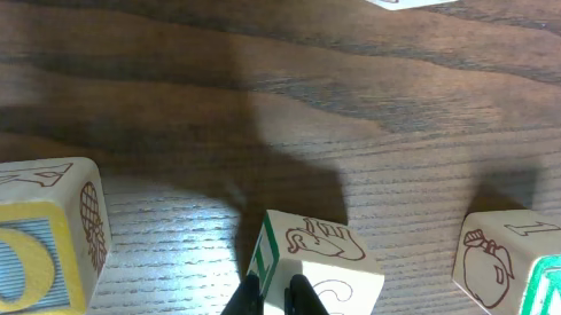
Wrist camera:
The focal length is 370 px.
1. Estimate the distance that separates the point at (x=523, y=297) and the point at (x=269, y=34). I need it in cm.
about 10.8 cm
2. Depth estimate for the point at (x=20, y=136), please. I need it in cm.
about 9.5 cm
3. distance from camera to the point at (x=302, y=69) (cm)?
about 10.7 cm
